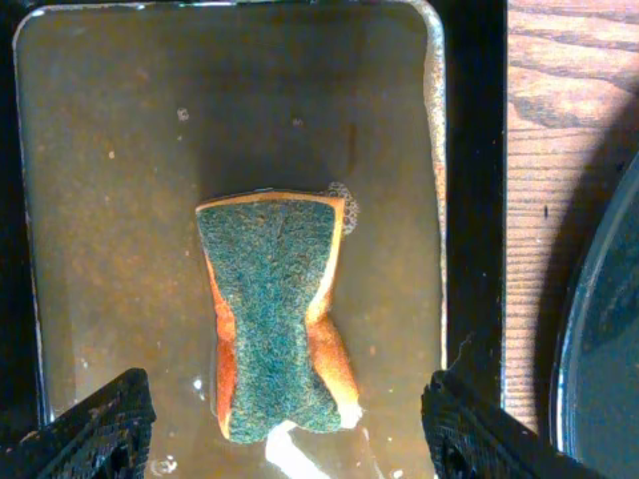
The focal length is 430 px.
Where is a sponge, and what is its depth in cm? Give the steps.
Location: (272, 232)
Edge pixels: (268, 191), (292, 420)
Size in the image = √((292 - 268)² + (420 - 191)²) = 230 px
Actual size ≈ 8.2 cm
Depth = focal length · actual size / size in the image = 430 · 8.2 / 230 = 15.3 cm
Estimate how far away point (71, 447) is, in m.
0.062
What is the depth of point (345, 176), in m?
0.177
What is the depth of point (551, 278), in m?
0.188
